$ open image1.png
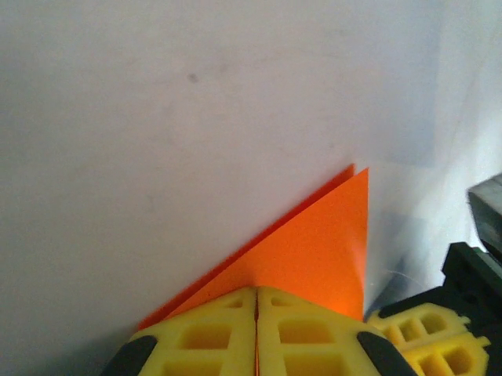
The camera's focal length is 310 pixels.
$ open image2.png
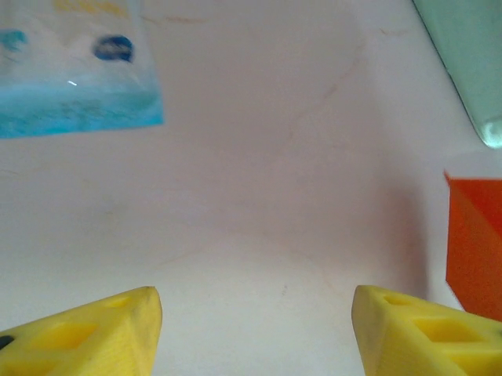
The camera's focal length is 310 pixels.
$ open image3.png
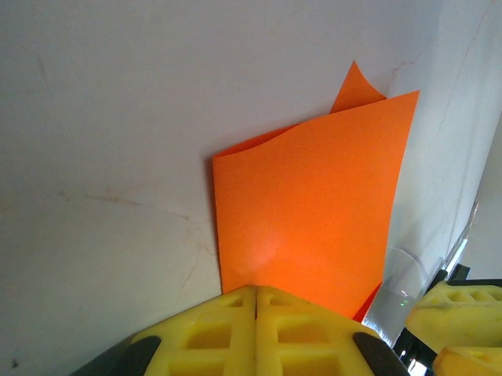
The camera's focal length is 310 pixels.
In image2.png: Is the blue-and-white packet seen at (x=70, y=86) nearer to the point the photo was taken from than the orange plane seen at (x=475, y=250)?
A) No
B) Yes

B)

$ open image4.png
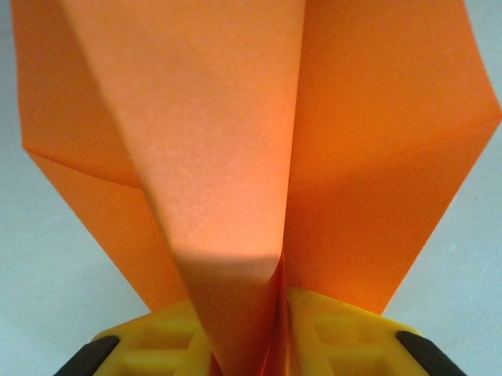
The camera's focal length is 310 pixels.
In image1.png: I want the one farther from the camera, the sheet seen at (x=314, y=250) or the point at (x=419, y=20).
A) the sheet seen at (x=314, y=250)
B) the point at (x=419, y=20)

B)

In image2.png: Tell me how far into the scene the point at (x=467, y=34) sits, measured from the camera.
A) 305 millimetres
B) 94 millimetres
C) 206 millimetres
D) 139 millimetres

A)

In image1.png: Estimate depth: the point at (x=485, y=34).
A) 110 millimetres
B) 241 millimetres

B)

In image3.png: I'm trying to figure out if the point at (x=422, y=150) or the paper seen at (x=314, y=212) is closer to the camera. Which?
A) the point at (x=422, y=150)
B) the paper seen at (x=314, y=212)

B)

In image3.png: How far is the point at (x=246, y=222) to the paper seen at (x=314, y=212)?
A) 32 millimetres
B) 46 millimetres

A)

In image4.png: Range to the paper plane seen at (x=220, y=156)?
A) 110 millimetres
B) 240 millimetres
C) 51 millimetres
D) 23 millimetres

C)

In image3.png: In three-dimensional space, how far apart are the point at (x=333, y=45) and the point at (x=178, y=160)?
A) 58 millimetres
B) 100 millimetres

A)

